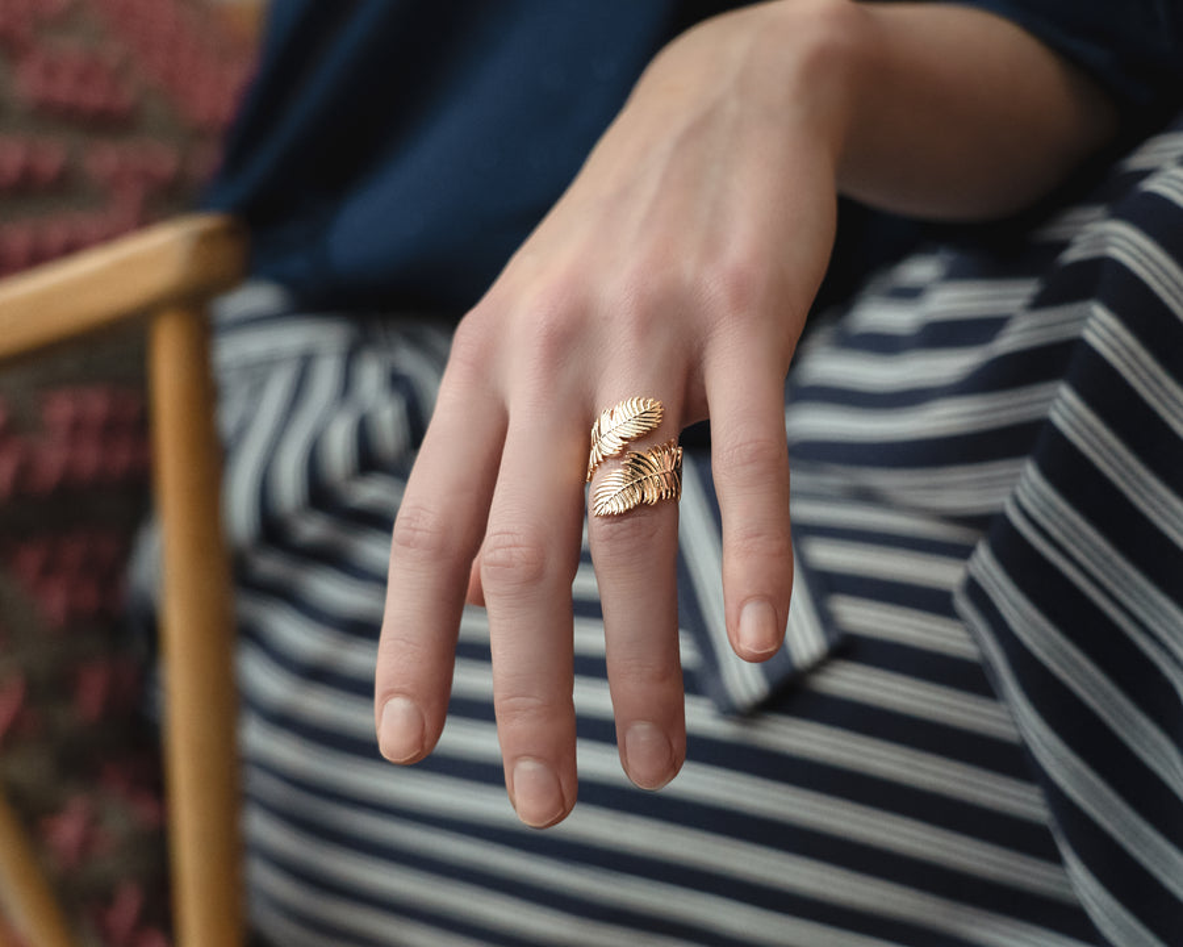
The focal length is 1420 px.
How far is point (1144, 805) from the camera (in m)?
0.32
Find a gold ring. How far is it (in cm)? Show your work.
Position in the image: (635, 464)
Edge pixels: (631, 399), (634, 508)
Size in the image = sqrt((634 - 631)^2 + (508 - 399)^2) = 109 px
True size: about 2.2 cm
Depth = focal length * true size / size in the image = 1420 * 2.2 / 109 = 28.7 cm
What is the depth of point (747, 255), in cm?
29.8
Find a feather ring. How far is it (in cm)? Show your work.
Position in the image: (640, 480)
Edge pixels: (592, 508), (681, 458)
Size in the image = sqrt((681 - 592)^2 + (508 - 458)^2) = 102 px
True size: about 2.1 cm
Depth = focal length * true size / size in the image = 1420 * 2.1 / 102 = 29.2 cm
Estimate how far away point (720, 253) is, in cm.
30.1
